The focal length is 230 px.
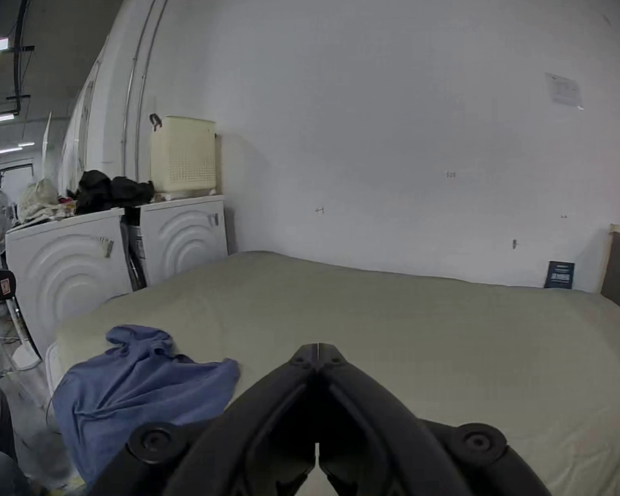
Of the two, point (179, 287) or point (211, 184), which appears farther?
point (211, 184)

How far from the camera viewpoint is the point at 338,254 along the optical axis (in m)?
1.215

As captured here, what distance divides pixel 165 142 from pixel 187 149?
15.0cm

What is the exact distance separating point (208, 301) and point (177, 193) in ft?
2.568

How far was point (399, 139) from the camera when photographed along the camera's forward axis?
947 millimetres

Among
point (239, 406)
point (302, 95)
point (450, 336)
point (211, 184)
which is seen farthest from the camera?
point (211, 184)

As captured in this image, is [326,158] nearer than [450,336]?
No

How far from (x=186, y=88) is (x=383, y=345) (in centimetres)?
224.6

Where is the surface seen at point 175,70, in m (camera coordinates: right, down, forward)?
(-1.269, -1.625, 1.513)

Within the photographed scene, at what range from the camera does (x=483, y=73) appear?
0.668 meters

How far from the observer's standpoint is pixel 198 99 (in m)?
1.460

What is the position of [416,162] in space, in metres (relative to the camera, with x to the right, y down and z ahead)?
(0.477, -0.386, 0.937)

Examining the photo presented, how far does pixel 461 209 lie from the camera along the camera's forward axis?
88.6 cm

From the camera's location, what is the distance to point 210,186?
1.390 metres

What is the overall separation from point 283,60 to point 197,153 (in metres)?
0.770

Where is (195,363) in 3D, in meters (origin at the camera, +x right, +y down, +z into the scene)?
(-0.263, 0.262, 0.453)

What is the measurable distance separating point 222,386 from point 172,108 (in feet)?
7.309

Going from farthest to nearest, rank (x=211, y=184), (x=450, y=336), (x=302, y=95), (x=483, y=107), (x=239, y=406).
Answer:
(x=211, y=184) > (x=302, y=95) > (x=483, y=107) > (x=450, y=336) > (x=239, y=406)

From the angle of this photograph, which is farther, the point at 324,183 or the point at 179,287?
the point at 324,183

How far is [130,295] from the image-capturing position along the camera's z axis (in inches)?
29.17

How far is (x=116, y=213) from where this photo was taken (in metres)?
0.773

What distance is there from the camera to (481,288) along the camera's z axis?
790 mm

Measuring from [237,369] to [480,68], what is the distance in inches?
57.37
